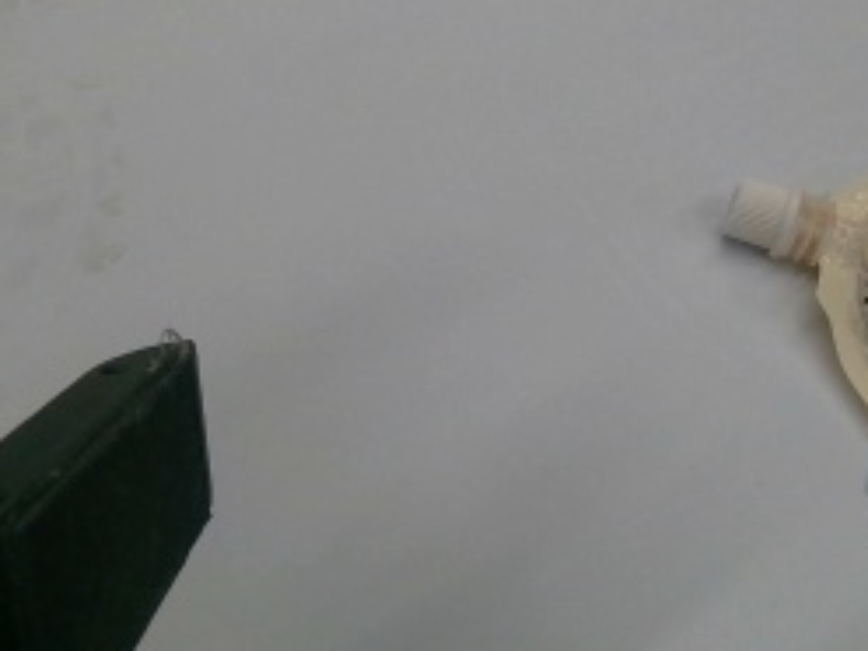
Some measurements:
Is the white cap at (761, 222) too wide relative to a 0.04 m gripper opening?

no

To get the white cap at (761, 222) to the horizontal middle of the wrist-camera image, which way does it need to be moved sideways?

left

